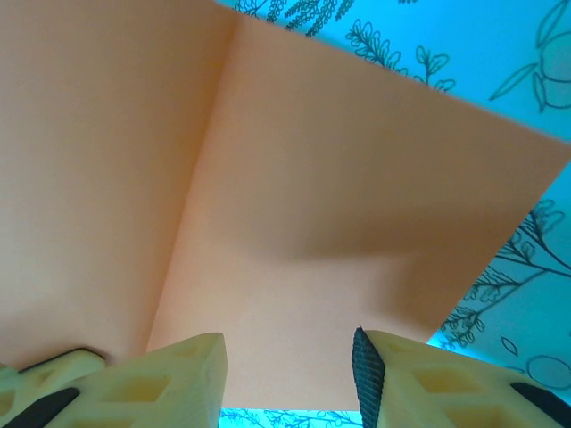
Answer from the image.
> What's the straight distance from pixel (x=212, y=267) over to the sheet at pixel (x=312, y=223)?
2.0 inches or so.
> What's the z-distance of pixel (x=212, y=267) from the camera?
Estimated at 5.3 inches.
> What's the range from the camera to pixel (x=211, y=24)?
Estimated at 3.9 inches.
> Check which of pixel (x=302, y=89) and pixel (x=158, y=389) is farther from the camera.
Probably pixel (x=302, y=89).
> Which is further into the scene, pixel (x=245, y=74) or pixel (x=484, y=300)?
Pixel (x=245, y=74) is deeper.
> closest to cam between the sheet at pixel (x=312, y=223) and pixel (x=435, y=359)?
It's pixel (x=435, y=359).
